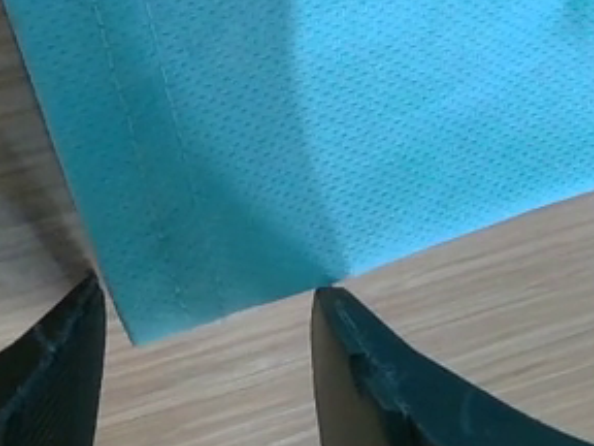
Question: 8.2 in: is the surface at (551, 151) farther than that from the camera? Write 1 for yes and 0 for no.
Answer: 0

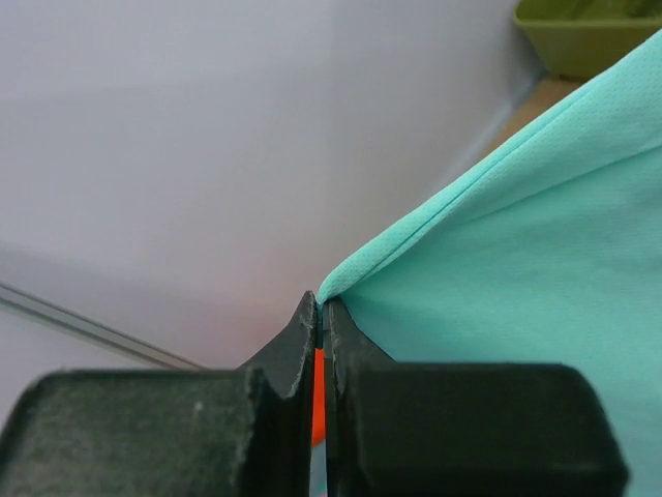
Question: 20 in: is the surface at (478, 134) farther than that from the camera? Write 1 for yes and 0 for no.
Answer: 1

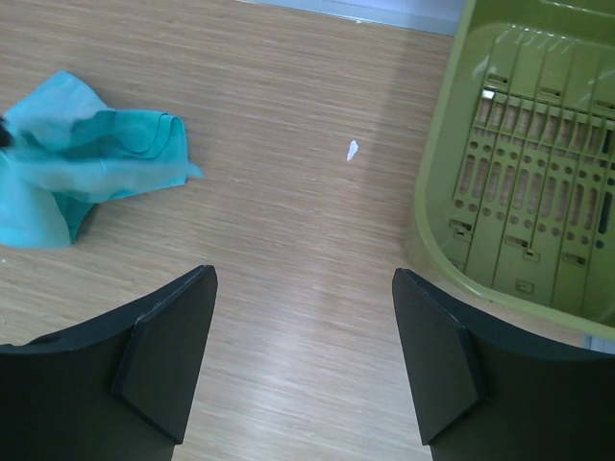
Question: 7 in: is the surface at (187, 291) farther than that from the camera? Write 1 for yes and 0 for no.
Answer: 0

